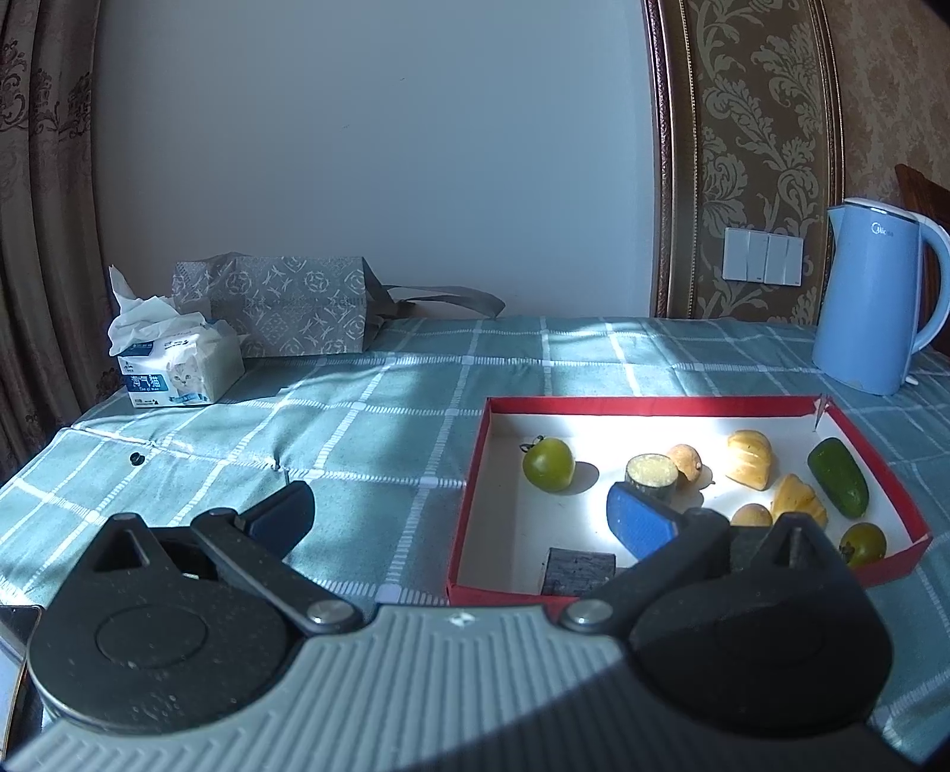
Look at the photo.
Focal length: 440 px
Prompt: If the tissue pack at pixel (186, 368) is tapped gently on its right side as the camera sees it, so it shifts a bit, are the green tomato at pixel (549, 459) and the tissue pack further apart or closer together afterwards? Return JSON.
Response: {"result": "further apart"}

Prompt: Using a camera frame where z increases straight out from the lens, is the z value of the tissue pack larger than that of the green tomato at pixel (549, 459)? Return JSON.
Response: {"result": "yes"}

Prompt: A tight bounding box around the green tomato at pixel (549, 459) must grow to also include the tissue pack. Which side edge has to be pushed outward, the right or left one? Return JSON.
Response: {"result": "left"}

Prompt: Would the tissue pack fit inside a box that only just holds the green tomato at pixel (549, 459)? Return JSON.
Response: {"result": "no"}

Prompt: If the camera fired its flash, would the green tomato at pixel (549, 459) catch more of that light than the tissue pack? Return JSON.
Response: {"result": "yes"}

Prompt: If each were laid down on its own shelf, which would need the shorter shelf, the green tomato at pixel (549, 459) or the tissue pack? Return JSON.
Response: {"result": "the green tomato"}

